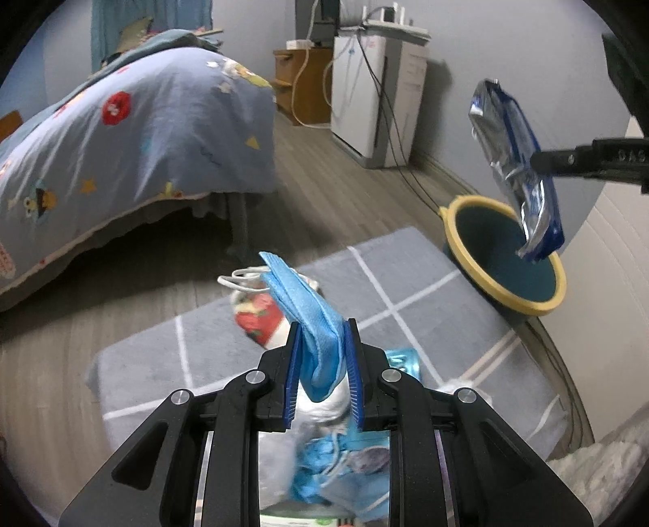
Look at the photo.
The camera depth at pixel column 379, row 469 is 162 mm.
Pixel column 287, row 204 appears at a camera distance of 791 mm.
In the real scene, pixel column 287, row 204 and pixel column 379, row 469 are separated by 754 mm, point to point.
By my estimate, pixel column 312, row 380 is 115 mm from the camera.
Looking at pixel column 399, row 141 and pixel column 181, row 275, what sits nearer the lens is pixel column 181, row 275.
The segment joining pixel column 385, row 193 and pixel column 399, row 141 has a length of 274 mm.
